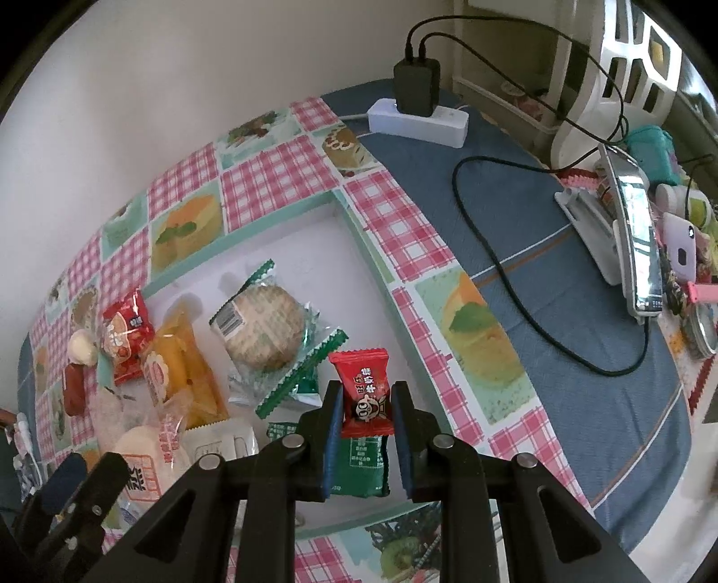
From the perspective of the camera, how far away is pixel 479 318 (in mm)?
186

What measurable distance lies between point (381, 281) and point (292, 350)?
7.2 centimetres

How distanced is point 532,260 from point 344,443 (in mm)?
200

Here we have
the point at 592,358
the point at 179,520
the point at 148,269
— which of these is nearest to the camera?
the point at 179,520

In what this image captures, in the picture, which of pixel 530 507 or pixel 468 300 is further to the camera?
pixel 468 300

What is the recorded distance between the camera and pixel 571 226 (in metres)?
0.20

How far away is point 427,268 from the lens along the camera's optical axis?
0.672ft

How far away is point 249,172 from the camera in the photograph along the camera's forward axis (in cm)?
27.8

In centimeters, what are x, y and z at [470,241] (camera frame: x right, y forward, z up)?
(8.7, 20.9, 6.1)

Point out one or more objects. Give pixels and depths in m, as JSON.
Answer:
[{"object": "red candy", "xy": [365, 391], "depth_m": 0.115}, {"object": "shallow tray", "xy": [355, 236], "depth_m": 0.201}]

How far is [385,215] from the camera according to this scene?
229 mm

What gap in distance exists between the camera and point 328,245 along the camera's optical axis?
218 mm

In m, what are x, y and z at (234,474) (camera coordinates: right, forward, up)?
(-0.037, 0.064, -0.045)

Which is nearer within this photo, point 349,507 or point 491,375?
point 349,507

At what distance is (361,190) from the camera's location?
243mm

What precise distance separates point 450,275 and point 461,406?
0.10 m

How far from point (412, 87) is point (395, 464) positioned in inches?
13.16

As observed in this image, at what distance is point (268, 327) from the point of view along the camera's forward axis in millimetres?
149
